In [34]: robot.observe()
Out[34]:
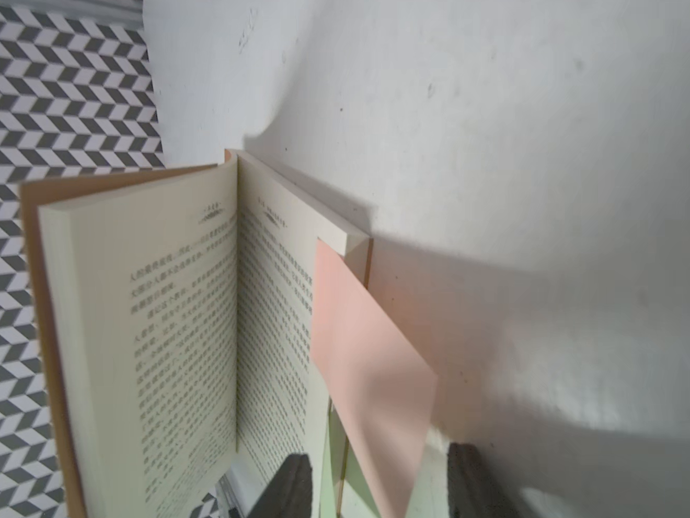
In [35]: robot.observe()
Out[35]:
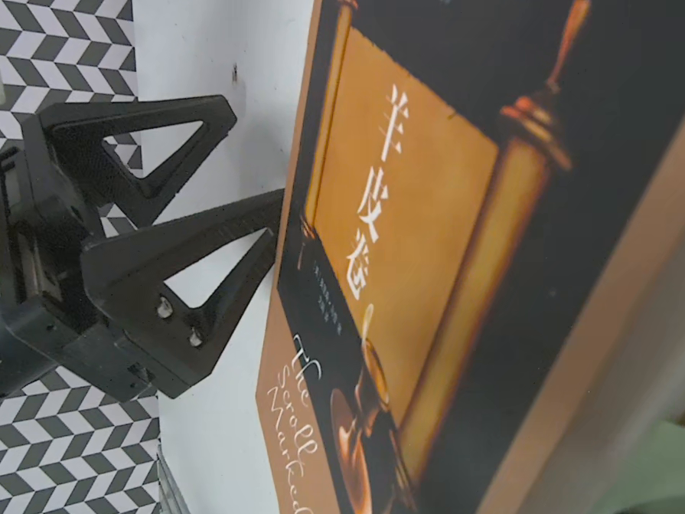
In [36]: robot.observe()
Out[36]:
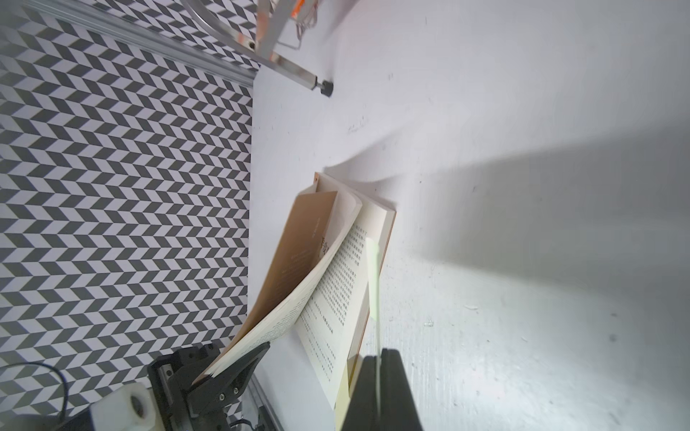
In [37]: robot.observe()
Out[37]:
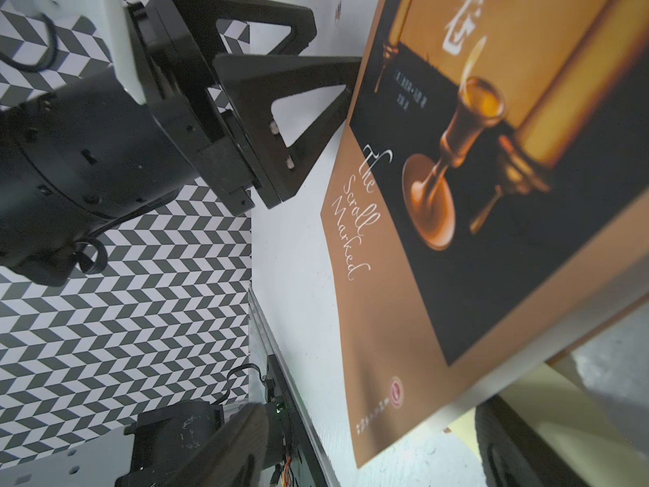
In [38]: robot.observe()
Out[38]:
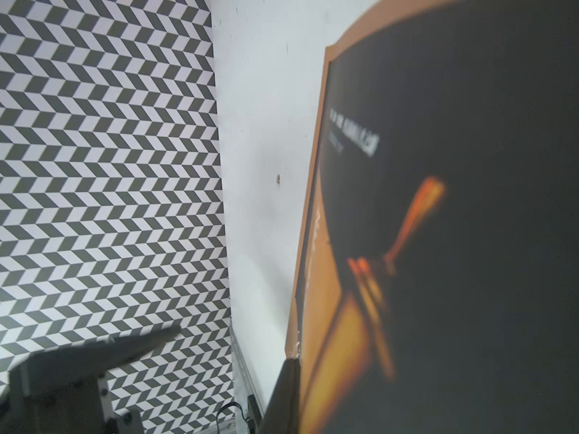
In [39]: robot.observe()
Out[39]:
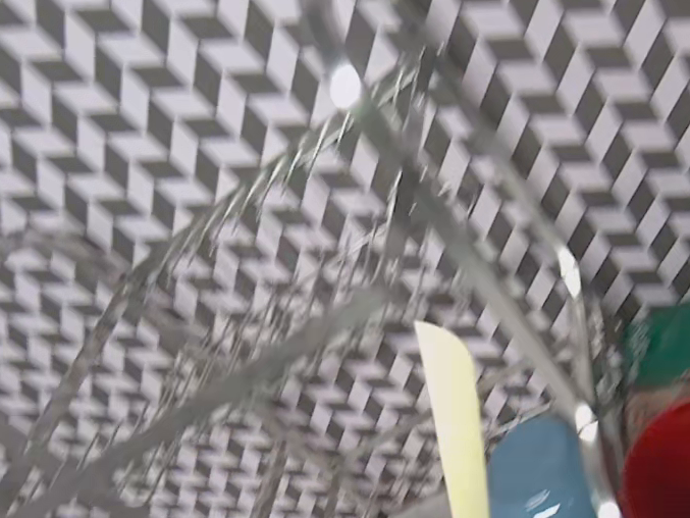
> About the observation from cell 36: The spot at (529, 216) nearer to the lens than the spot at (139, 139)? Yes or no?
yes
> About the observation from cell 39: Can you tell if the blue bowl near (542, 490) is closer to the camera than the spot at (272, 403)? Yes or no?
yes
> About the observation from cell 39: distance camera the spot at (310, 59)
The depth of the spot at (310, 59) is 45.0 cm.
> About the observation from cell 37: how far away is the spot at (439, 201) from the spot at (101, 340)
Measured point to point, the spot at (101, 340) and the spot at (439, 201) are 60.7 cm apart.
